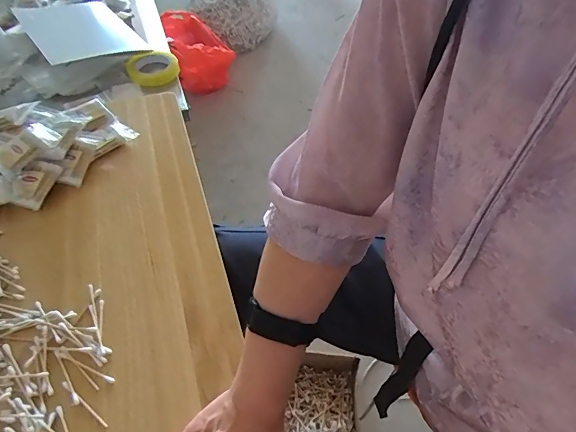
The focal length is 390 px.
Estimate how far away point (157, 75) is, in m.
0.883
